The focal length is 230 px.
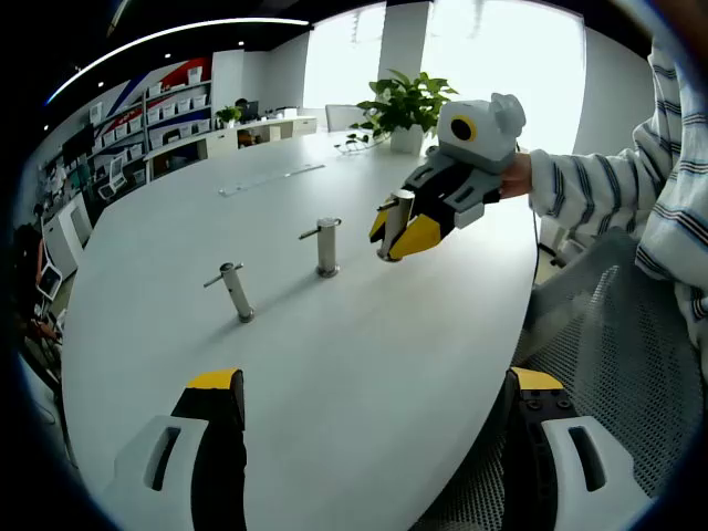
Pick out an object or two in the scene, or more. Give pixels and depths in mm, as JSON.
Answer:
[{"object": "potted plant", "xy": [404, 105], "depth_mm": 694}, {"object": "white power strip", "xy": [271, 177], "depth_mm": 514}]

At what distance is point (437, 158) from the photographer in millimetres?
226

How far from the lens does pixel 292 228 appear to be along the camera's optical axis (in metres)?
0.34

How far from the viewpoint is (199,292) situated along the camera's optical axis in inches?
8.64

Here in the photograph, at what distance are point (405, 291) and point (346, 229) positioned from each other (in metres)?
0.14

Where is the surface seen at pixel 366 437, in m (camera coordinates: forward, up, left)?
(0.137, -0.120, 0.003)

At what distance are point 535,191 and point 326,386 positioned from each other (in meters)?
0.30

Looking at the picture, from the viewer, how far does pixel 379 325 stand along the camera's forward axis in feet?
0.71

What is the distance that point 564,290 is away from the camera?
0.22 m

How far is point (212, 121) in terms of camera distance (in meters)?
3.08

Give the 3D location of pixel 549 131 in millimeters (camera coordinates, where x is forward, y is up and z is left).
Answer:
(1435, 1323, -1693)

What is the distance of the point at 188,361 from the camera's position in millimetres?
155

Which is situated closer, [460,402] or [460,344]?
[460,402]

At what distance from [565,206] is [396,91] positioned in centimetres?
79.1

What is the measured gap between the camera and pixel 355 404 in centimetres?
15.7

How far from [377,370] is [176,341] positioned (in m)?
0.20

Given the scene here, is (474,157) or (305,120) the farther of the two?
(305,120)
